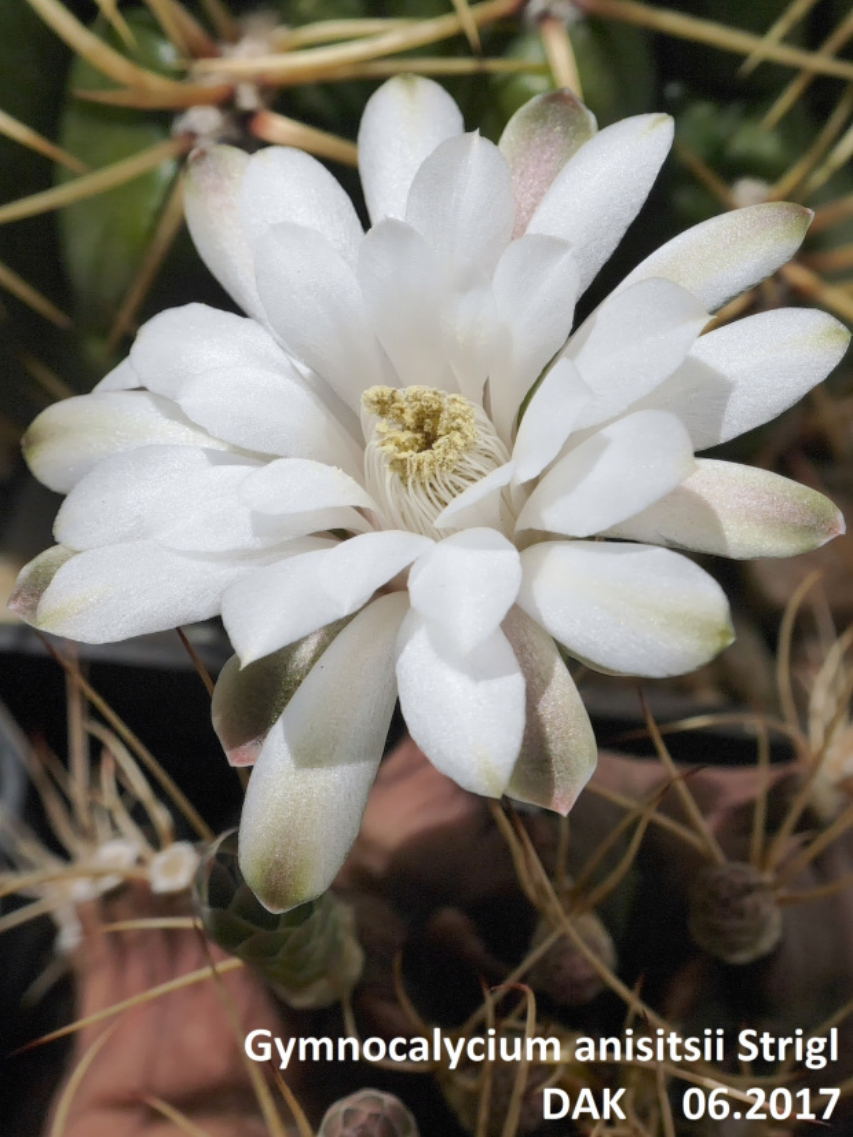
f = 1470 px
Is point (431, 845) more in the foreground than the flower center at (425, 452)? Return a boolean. False
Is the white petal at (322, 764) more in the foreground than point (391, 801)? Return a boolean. True
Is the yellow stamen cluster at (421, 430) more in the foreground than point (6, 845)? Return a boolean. True
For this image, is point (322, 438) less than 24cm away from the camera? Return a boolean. True
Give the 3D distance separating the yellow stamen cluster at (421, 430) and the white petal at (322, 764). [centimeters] 2.5
